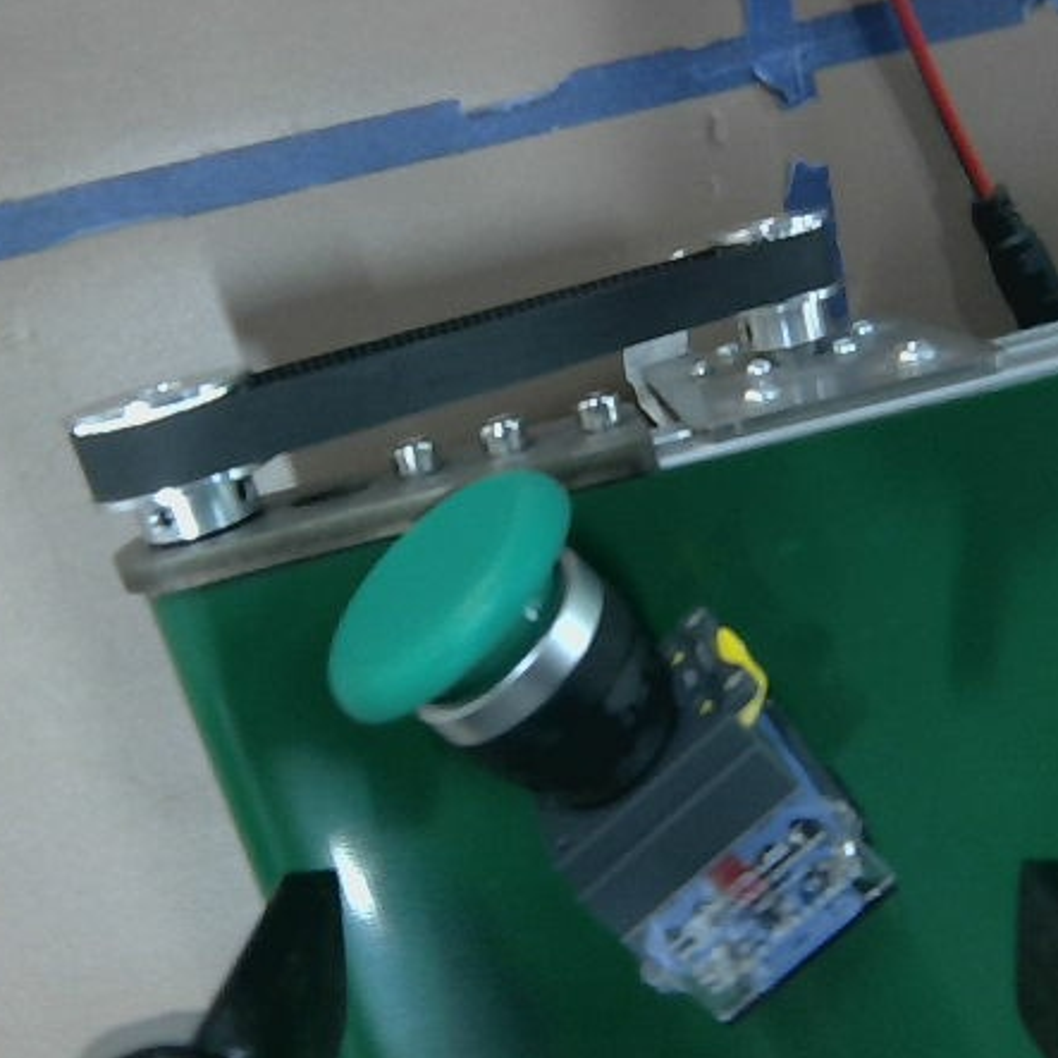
Give me the longest visible dimension of the green button. Use mm. Reply in plain English. Answer: Best guess, 40 millimetres.
Compute the depth of the green button in camera coordinates. Use mm. Reply in plain English. Answer: The depth is 138 millimetres.
